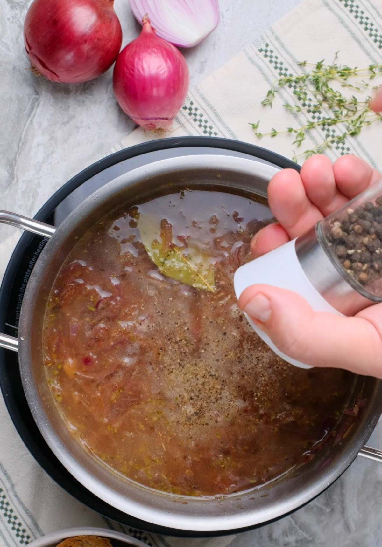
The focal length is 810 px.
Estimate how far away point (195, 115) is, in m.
0.56
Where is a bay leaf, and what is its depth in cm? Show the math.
Location: (176, 256)
Opposite edges: (138, 225), (214, 288)
Size in pixels = √((214 − 138)² + (288 − 225)²) = 99 px
True size ≈ 6.1 cm
Distance = focal length × true size ÷ size in pixels = 810 × 6.1 ÷ 99 = 49.9 cm
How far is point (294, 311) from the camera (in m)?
0.40
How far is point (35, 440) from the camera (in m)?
0.52
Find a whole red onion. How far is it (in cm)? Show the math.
Location: (151, 79)
Opposite edges: (145, 17), (154, 129)
Size in pixels = √((154 − 145)² + (129 − 17)²) = 112 px
True size ≈ 7.5 cm
Distance = focal length × true size ÷ size in pixels = 810 × 7.5 ÷ 112 = 54.2 cm
